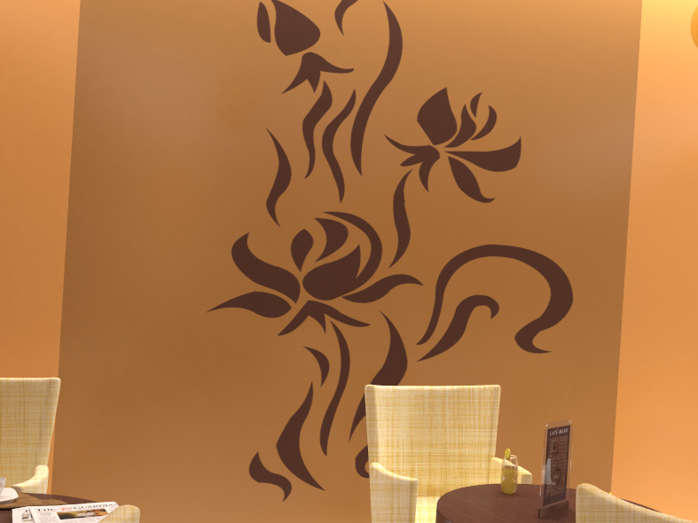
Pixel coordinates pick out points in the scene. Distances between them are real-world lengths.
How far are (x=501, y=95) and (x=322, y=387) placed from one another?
6.24ft

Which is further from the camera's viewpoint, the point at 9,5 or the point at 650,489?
the point at 650,489

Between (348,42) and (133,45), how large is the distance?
3.63 feet

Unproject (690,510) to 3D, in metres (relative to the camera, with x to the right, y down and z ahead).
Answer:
(2.06, 1.50, 4.70)

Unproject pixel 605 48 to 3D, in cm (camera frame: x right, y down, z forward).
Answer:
(148, -123, 459)

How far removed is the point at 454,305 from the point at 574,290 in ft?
2.42

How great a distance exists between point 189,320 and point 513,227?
1859mm

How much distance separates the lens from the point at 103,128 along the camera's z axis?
3.92 m

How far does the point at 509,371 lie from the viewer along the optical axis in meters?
4.43

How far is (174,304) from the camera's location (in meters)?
3.99

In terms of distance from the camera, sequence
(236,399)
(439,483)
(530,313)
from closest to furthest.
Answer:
(439,483)
(236,399)
(530,313)

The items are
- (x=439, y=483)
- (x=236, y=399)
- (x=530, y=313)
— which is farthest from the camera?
(x=530, y=313)

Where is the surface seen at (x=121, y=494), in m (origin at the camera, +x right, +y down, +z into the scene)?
(-1.14, 1.17, 3.91)

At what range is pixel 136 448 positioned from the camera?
3.93 meters

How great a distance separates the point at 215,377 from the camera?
4036 millimetres

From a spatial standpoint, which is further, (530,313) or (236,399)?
(530,313)

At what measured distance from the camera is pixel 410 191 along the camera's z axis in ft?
14.1

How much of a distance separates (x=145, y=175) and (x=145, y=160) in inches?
3.0

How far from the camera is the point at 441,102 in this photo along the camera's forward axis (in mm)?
4342

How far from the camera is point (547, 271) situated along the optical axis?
4488 mm

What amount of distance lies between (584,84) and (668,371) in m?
1.77

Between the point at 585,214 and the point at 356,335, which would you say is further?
the point at 585,214

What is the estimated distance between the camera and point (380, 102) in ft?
14.0
